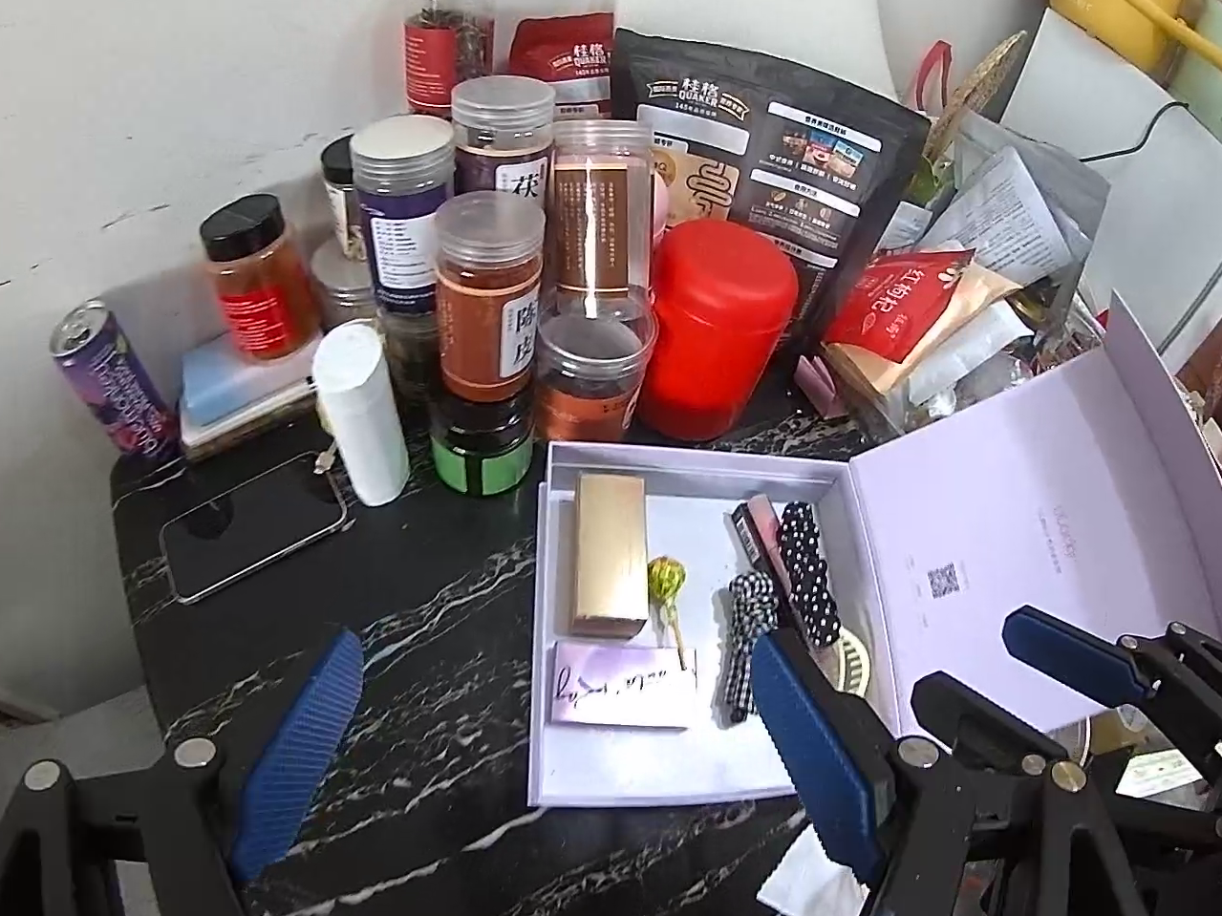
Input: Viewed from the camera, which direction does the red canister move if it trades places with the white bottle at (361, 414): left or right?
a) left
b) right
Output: a)
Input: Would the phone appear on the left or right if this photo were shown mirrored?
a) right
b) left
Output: a)
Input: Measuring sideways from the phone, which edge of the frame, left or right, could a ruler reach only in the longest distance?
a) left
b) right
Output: b)
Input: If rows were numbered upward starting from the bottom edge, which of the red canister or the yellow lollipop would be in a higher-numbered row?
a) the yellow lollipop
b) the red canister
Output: b)
